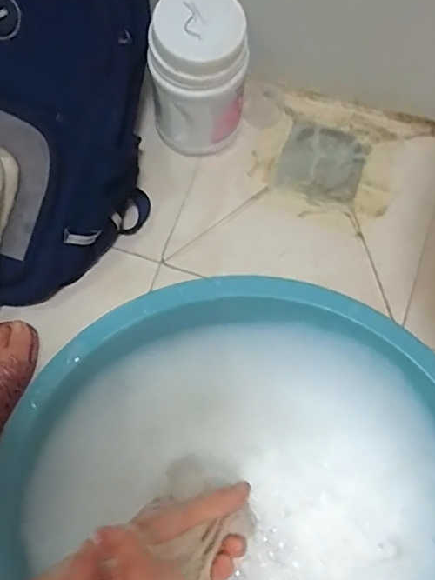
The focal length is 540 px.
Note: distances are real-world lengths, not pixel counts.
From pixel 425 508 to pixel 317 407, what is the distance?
12.5cm

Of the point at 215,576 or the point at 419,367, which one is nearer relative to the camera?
the point at 215,576

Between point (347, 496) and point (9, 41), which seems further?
point (9, 41)

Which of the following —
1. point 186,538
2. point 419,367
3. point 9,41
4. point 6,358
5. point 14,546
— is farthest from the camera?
point 9,41

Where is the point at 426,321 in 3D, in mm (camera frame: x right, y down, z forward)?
(247, 40, 657)

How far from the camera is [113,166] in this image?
1.994ft

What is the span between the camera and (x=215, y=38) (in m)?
0.59

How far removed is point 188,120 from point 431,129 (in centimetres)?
32.2

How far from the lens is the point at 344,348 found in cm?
45.6

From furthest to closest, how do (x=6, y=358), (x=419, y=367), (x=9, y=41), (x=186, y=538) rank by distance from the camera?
(x=9, y=41) → (x=6, y=358) → (x=419, y=367) → (x=186, y=538)

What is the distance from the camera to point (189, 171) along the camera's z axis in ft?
2.34

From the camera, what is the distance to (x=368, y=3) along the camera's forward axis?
25.62 inches

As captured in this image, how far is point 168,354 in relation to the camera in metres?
0.46

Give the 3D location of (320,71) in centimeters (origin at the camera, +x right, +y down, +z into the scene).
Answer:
(12.9, -27.5, 73.4)

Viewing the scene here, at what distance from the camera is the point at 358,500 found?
466mm

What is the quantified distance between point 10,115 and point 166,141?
0.632 feet

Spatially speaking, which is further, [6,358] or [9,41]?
[9,41]

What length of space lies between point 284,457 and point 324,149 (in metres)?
0.43

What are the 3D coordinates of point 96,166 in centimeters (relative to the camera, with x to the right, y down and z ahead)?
(-13.7, -13.6, 61.2)

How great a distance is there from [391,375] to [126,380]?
0.22 meters

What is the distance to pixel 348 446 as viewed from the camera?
1.537ft

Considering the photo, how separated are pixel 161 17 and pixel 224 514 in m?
0.51

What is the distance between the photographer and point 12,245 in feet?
2.02
